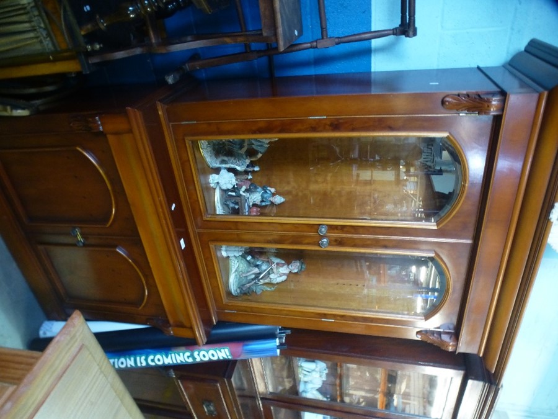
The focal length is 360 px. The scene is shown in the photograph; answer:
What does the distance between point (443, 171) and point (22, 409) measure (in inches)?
35.6

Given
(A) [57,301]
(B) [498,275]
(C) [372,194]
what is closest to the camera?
(B) [498,275]

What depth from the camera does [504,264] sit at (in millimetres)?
813

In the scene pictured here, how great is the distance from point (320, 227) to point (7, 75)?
89 cm

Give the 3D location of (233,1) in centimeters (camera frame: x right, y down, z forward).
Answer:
(-13, -58, 101)

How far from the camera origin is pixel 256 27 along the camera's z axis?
1.05 m

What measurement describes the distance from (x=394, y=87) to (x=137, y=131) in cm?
57

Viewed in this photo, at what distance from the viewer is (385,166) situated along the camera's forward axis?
0.98 metres

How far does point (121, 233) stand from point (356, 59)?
816 mm

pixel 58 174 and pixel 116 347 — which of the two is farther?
pixel 116 347

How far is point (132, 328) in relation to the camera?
1.19 metres

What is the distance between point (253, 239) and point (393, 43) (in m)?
0.66

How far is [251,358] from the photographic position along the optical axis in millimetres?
1159

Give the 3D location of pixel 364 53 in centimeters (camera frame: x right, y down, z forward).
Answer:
(24, -43, 102)

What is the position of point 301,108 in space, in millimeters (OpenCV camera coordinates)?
(49, -218, 786)

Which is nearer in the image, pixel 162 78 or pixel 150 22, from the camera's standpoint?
pixel 150 22

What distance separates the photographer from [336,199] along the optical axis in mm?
1012

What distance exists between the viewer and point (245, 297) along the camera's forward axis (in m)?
1.12

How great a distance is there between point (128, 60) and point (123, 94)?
8.7 inches

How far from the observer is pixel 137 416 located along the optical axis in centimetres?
79

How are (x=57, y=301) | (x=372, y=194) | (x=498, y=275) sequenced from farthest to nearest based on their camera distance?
(x=57, y=301)
(x=372, y=194)
(x=498, y=275)

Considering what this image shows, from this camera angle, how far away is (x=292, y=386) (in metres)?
1.31

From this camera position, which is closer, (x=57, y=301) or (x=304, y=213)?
(x=304, y=213)
